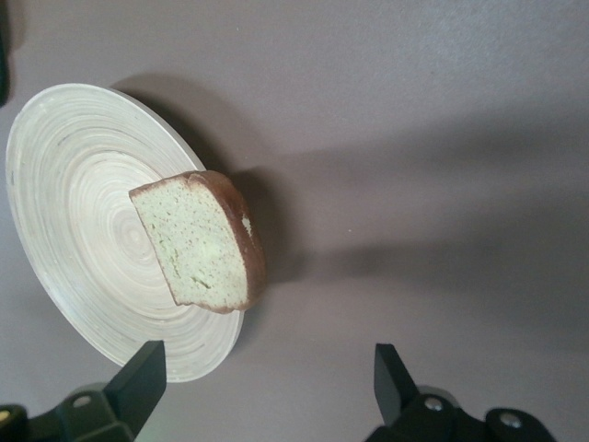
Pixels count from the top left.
**Question:** Can you tell me the distance from the gripper's fingers to the bread, in cm? A rough figure will do. Answer in a sentence.
**Answer:** From the end effector fingertips to the bread it is 13 cm.

**Question:** How far the fingers are from the plate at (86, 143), in cm? A rough figure will do. Answer in a sentence.
**Answer:** The distance from the fingertips to the plate is 29 cm.

